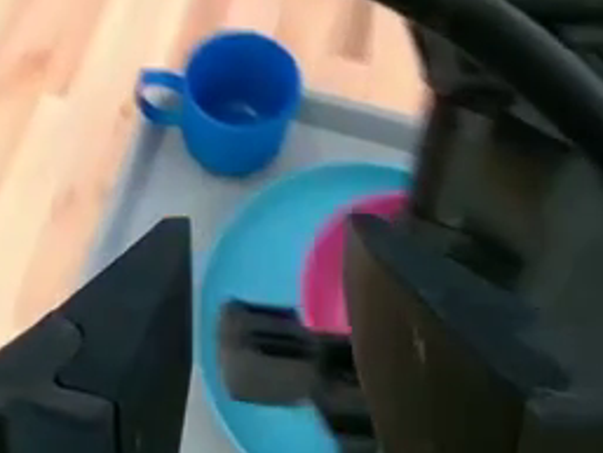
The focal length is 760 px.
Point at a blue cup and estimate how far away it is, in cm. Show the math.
Location: (238, 99)
Edge pixels: (186, 143), (278, 42)
Apparent size = sqrt((278 - 186)^2 + (143 - 42)^2) = 137 px
Physical size ≈ 10.3 cm
Depth = focal length * physical size / apparent size = 760 * 10.3 / 137 = 57.1 cm
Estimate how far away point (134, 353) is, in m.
0.07
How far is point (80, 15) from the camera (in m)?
0.70
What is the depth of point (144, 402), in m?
0.06
